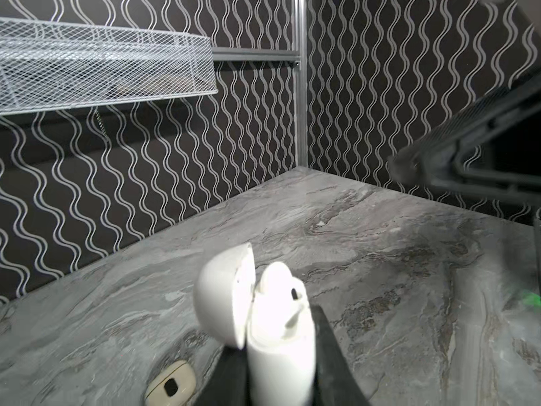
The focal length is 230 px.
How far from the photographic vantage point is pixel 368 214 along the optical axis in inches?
23.78

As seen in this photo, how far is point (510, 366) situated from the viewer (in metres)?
0.283

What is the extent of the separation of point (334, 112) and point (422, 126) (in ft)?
0.997

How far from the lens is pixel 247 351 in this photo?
0.067m

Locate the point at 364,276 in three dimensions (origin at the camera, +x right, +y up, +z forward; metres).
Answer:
(0.180, -0.129, 0.428)

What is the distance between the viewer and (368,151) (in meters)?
0.772

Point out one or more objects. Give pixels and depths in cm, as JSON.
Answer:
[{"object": "open white plastic charging case", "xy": [278, 334], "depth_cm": 6.9}]

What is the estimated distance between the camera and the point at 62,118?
47.1cm

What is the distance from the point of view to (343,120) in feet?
2.645

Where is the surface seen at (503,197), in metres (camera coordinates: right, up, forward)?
(0.095, 0.002, 0.086)

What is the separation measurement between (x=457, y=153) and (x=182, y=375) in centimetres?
35.5

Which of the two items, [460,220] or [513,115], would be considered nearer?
[513,115]

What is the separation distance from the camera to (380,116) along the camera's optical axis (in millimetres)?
700

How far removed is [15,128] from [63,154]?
0.073 m

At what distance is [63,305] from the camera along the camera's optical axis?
441 mm

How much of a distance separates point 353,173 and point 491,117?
80.5cm

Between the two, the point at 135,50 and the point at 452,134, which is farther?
the point at 135,50

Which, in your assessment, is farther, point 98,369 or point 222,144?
point 222,144
